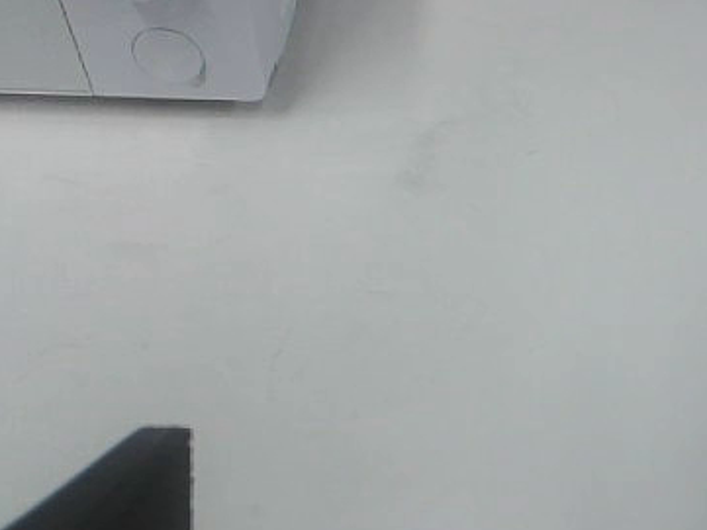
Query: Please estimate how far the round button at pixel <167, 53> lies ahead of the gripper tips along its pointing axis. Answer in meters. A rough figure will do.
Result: 0.41
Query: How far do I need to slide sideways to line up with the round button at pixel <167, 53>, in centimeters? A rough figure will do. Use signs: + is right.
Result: -14
